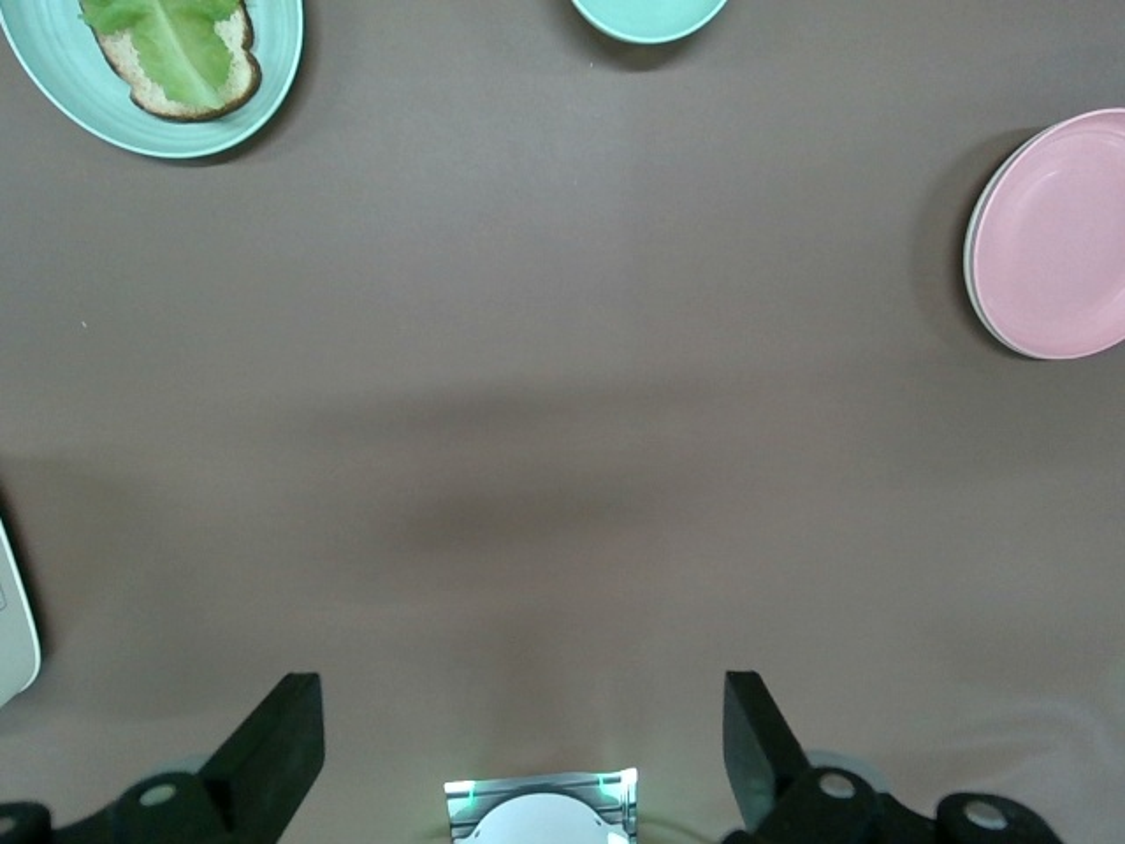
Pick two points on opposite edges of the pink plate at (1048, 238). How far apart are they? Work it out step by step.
Physical size ~ 18.5 cm
Edge pixels: (1045, 132), (1045, 357)
Size in pixels = 357 - 132 = 225 px
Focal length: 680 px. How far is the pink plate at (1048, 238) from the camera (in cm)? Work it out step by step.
Depth = focal length * physical size / size in pixels = 680 * 18.5 / 225 = 55.9 cm
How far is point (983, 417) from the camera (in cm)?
62.0
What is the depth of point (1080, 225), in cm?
57.1
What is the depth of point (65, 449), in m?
0.56
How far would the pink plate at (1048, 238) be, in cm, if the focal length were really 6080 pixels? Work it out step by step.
Depth = focal length * physical size / size in pixels = 6080 * 18.5 / 225 = 499.9 cm
